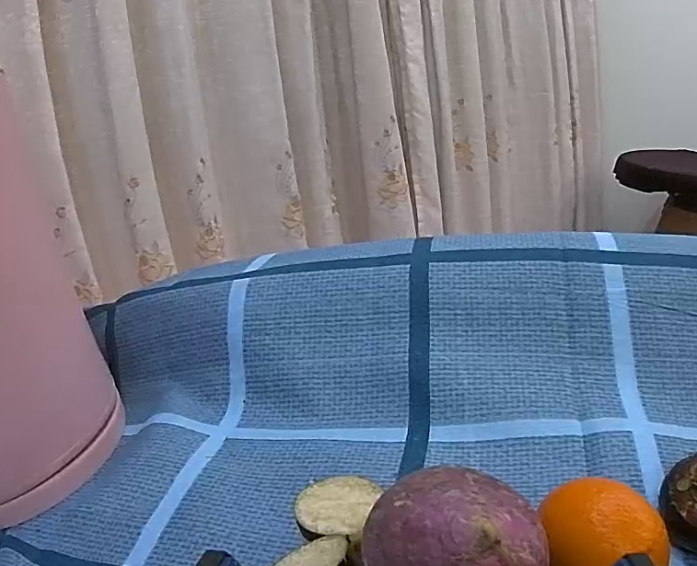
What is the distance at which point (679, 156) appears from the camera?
75.06 inches

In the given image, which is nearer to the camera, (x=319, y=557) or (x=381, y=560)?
(x=381, y=560)

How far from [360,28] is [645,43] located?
1573 millimetres

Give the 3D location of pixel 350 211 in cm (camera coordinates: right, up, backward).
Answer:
(0.2, 17.7, -139.0)

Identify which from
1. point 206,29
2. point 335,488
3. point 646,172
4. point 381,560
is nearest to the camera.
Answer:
point 381,560

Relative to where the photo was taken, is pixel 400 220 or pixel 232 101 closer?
pixel 232 101

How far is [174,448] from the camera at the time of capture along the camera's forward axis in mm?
270

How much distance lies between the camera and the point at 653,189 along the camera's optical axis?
1745mm

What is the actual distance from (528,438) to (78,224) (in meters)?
0.844

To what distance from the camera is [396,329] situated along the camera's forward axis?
0.969ft

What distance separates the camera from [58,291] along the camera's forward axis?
27.6 centimetres

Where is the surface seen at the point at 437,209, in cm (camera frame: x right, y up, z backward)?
(23.8, 20.5, -153.2)

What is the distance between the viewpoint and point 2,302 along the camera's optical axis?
0.235 m

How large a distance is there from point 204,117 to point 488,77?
3.261ft

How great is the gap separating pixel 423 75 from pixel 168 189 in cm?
73.2

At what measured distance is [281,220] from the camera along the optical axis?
3.965 ft

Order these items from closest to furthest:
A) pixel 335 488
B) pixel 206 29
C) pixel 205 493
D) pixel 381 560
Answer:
1. pixel 381 560
2. pixel 335 488
3. pixel 205 493
4. pixel 206 29

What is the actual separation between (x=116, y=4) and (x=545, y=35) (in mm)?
1569

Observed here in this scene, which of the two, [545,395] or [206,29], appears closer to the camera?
[545,395]

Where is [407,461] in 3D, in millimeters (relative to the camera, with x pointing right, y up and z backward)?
(26, -78, -240)

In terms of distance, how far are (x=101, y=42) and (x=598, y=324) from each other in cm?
90.3

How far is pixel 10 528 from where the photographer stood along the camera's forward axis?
235 mm

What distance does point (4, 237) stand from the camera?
23.7cm
